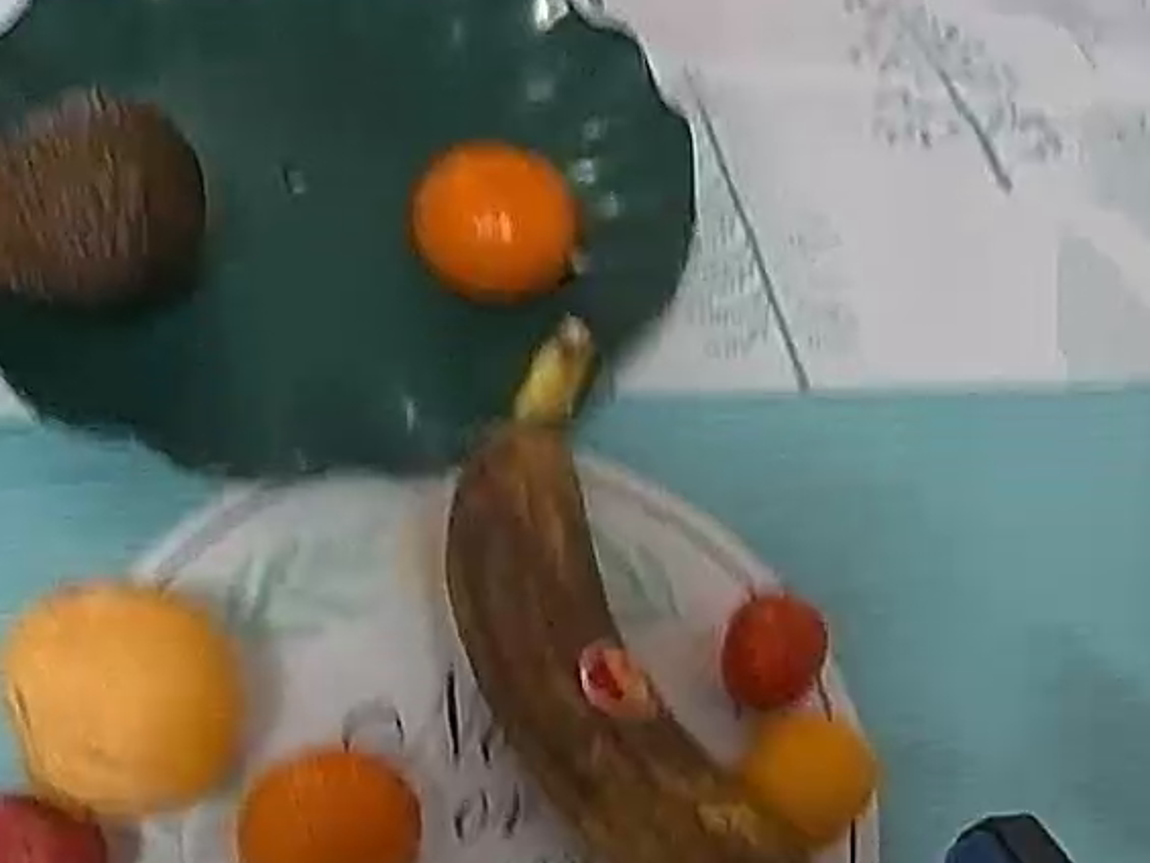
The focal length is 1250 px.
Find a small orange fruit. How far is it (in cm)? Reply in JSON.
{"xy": [491, 216], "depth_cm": 33.8}
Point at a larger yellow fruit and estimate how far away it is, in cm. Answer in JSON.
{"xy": [119, 676], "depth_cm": 24.9}
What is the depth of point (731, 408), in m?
0.35
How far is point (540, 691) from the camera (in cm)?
27.2
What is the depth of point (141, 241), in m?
0.32
